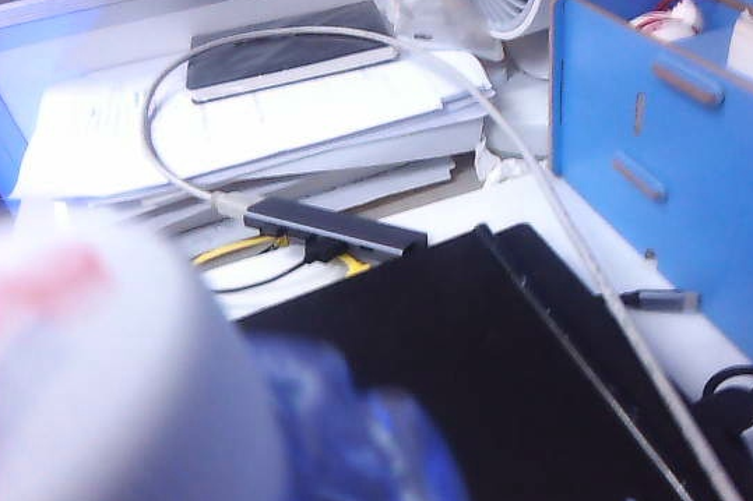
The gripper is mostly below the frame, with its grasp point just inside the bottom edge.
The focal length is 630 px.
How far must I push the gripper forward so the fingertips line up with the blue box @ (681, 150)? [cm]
About 21.6 centimetres.
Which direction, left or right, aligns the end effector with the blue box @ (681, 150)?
Right.
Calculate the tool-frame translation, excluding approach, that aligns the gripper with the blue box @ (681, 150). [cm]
Right 11.5 centimetres / down 3.5 centimetres.
